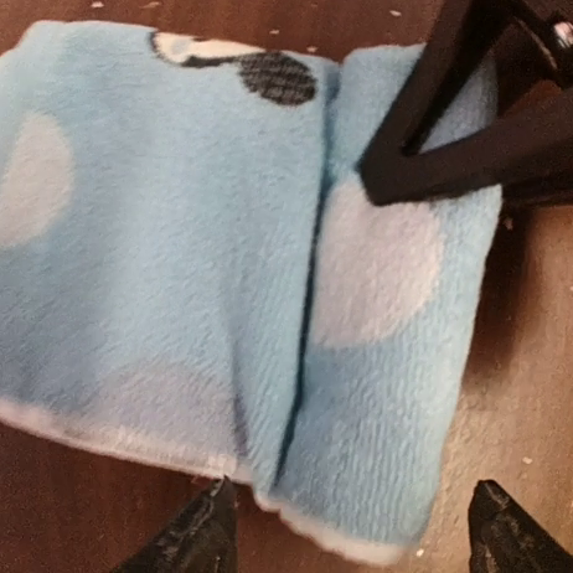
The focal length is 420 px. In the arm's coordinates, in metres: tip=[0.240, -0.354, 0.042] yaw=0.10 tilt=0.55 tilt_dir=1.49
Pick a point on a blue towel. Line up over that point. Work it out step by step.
Blue towel: pixel (179, 288)
Spot straight below the gripper: (352, 504)
Error right in the picture ≈ -0.046 m
Error up in the picture ≈ 0.054 m
Picture right, in the arm's axes = (cos(yaw), sin(yaw)) = (cos(0.10), sin(0.10)) = (0.995, 0.100)
Picture up, in the arm's axes = (-sin(yaw), cos(yaw)) = (-0.100, 0.995)
Move = error right · picture right + error up · picture up = -0.046 · (0.995, 0.100) + 0.054 · (-0.100, 0.995) = (-0.051, 0.049) m
Goal = tip + move = (0.240, -0.354) + (-0.051, 0.049) = (0.189, -0.305) m
Distance to move = √((-0.051)² + 0.049²) = 0.071 m
Lined up already (within 0.02 m)? 0.071 ≥ 0.02, so no
